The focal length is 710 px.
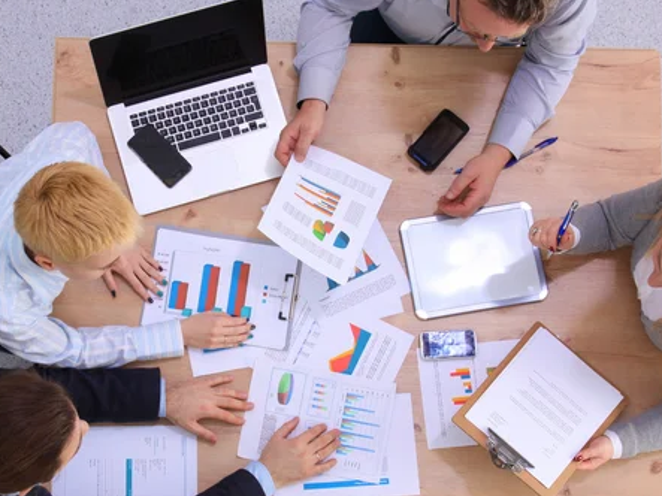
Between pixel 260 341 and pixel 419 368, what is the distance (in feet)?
0.99

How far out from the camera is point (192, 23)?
50.0 inches

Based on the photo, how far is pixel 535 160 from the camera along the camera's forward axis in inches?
56.4

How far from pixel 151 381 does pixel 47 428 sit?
27 centimetres

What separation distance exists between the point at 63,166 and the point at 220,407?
50 cm

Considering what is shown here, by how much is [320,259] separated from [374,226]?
0.46 ft

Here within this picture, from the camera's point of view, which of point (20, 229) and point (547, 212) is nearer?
point (20, 229)

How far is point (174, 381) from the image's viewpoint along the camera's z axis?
1.31 metres

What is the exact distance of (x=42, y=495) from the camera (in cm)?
112

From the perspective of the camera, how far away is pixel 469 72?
1.46 metres

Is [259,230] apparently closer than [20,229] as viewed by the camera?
No

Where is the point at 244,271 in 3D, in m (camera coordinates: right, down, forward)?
(-0.17, 0.04, 1.36)

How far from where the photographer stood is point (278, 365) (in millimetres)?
1324

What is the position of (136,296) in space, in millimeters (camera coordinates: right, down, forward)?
(-369, 92, 1338)

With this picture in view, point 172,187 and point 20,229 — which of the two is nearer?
point 20,229

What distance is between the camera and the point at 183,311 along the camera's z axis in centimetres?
134

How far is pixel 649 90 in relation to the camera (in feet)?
4.80

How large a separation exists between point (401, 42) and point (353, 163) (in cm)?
47

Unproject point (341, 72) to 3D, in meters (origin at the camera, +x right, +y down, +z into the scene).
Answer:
(0.02, -0.35, 1.44)

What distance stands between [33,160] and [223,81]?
39cm

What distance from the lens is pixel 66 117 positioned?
138 centimetres
